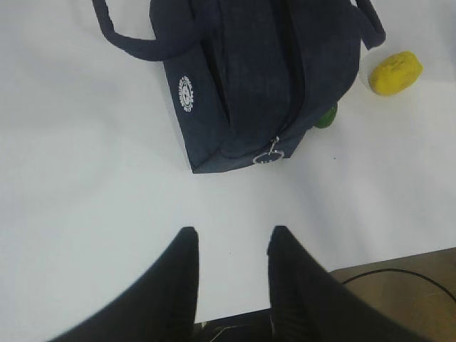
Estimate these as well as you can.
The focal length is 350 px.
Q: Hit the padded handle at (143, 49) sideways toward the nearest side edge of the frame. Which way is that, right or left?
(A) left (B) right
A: (A) left
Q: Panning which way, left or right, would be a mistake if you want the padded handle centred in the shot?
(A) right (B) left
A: (A) right
